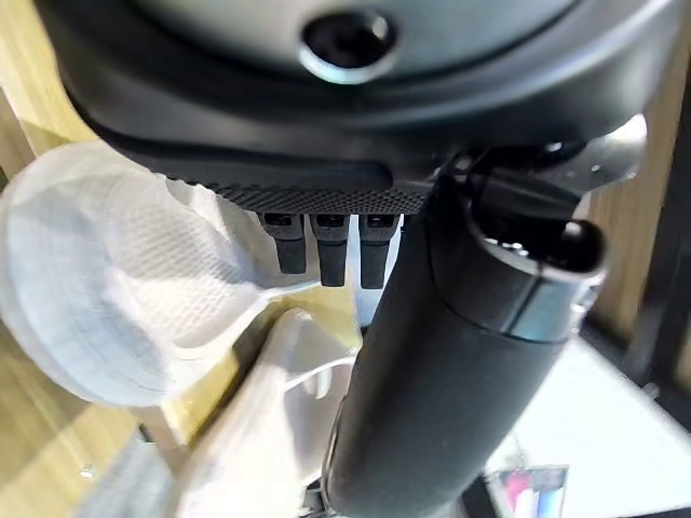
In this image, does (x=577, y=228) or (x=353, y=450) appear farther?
(x=353, y=450)

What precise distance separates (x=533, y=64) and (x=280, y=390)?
204mm

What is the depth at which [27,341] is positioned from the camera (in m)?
0.114

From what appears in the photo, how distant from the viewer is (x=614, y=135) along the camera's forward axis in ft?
0.183

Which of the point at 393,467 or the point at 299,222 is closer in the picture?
the point at 393,467

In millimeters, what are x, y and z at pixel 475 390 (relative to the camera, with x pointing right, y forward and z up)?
(22, 64, -23)

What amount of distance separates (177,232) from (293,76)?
0.400 feet

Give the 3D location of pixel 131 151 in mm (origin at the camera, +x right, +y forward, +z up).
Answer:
(-41, 58, 22)

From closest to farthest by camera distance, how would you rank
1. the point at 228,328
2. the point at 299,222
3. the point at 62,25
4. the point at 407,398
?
1. the point at 62,25
2. the point at 407,398
3. the point at 299,222
4. the point at 228,328

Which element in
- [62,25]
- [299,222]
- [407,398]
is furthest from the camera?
[299,222]

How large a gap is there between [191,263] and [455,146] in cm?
14.1

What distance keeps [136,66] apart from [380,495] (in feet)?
0.328

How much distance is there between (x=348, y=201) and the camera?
82 millimetres

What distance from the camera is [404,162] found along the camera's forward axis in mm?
58

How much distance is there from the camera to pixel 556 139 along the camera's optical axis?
0.052 meters

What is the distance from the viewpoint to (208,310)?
0.158 m

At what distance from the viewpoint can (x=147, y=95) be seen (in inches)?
1.97

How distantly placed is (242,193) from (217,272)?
0.327 feet

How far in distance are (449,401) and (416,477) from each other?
0.081ft

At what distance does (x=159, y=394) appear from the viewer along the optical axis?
0.149 metres

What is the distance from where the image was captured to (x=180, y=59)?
47mm

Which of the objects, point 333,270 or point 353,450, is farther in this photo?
point 333,270

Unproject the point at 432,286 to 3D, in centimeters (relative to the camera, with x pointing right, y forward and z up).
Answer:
(1.3, 6.1, -0.3)
